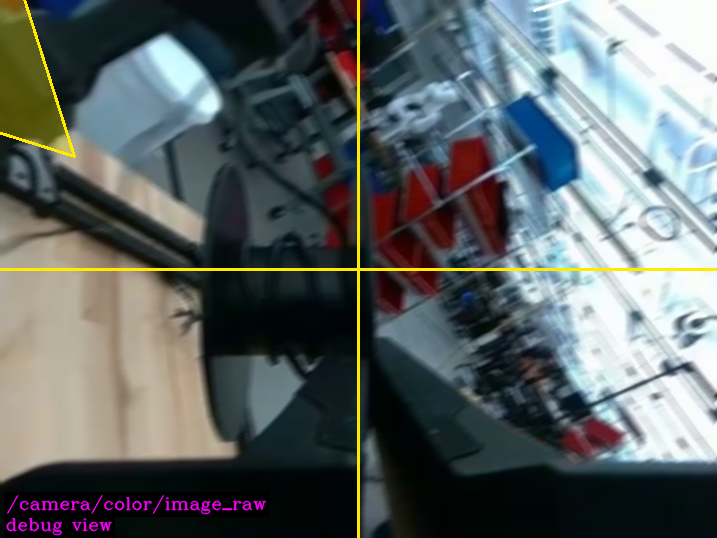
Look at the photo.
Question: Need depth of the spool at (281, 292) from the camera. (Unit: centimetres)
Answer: 12 cm.

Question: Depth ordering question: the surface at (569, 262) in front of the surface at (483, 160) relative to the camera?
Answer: No.

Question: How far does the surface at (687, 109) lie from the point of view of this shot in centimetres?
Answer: 385 cm.

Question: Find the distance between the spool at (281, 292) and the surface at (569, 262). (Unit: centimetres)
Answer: 488 cm.

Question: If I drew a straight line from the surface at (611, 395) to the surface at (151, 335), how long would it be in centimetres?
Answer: 452 cm.

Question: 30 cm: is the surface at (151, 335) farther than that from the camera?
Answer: Yes.

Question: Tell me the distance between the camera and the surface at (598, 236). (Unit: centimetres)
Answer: 439 cm.

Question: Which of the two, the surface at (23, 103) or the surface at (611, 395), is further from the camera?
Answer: The surface at (611, 395).

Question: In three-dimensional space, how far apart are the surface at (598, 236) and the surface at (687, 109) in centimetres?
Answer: 115 cm.

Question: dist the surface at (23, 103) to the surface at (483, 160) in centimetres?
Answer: 297 cm.

